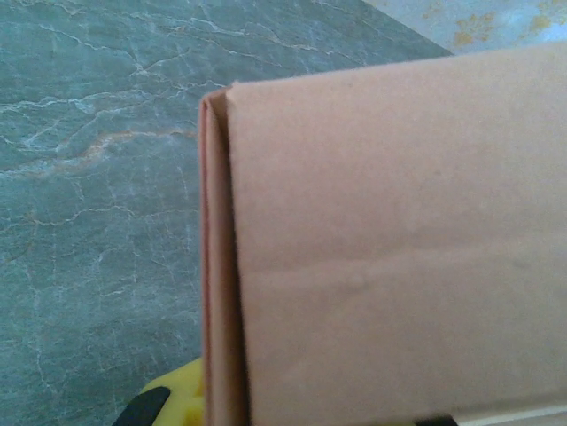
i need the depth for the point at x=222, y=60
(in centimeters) 26.6 cm
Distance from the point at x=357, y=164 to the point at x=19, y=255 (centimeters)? 17.2 cm
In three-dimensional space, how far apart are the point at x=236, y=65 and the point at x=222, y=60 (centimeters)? 1.2 cm
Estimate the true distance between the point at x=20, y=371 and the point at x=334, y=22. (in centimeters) 38.2 cm
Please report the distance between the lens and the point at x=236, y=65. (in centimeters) 27.2 cm
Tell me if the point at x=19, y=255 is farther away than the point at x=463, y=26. no
